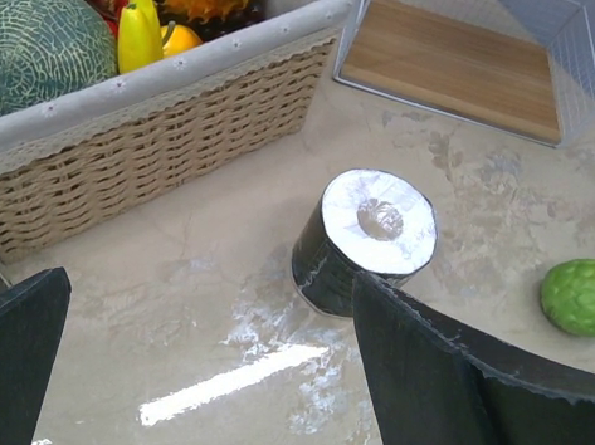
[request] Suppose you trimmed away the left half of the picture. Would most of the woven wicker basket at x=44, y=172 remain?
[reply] no
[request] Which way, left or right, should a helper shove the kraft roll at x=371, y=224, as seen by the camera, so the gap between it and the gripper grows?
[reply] right
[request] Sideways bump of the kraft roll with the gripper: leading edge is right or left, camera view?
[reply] right
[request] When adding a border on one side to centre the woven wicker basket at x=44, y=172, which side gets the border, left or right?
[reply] left
